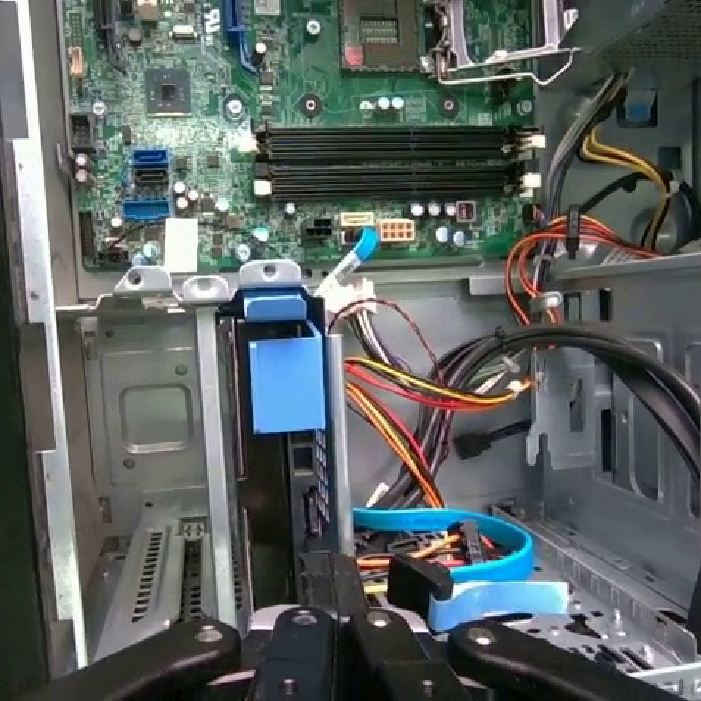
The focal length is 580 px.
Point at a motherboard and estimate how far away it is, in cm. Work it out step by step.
Position in the image: (247, 127)
Edge pixels: (69, 133), (534, 133)
Size in pixels = 534 - 69 = 465 px
Physical size ≈ 23.8 cm
Depth = focal length × physical size / size in pixels = 580 × 23.8 / 465 = 29.7 cm
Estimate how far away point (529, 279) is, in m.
0.32
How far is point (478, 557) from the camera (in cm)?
16.6
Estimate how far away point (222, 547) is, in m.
0.17
